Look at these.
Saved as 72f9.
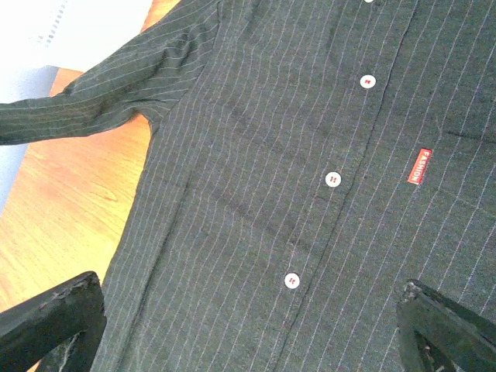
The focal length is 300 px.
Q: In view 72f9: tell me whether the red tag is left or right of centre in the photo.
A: right
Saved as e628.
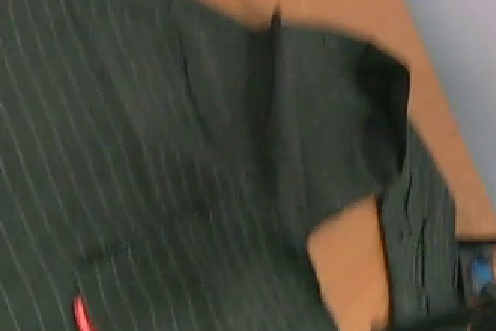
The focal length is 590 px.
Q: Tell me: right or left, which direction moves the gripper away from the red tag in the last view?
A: right
